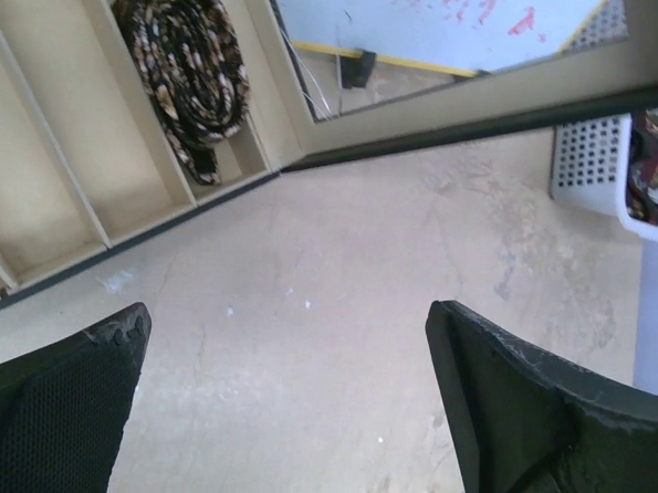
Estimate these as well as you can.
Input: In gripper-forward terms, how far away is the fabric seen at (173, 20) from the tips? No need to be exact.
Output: 21 cm
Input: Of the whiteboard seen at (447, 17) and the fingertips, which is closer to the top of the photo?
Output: The whiteboard seen at (447, 17)
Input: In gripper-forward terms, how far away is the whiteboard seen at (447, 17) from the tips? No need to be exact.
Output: 32 cm
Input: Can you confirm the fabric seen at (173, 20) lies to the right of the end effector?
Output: No
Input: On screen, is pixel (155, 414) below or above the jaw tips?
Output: Below
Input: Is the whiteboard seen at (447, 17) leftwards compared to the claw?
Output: No
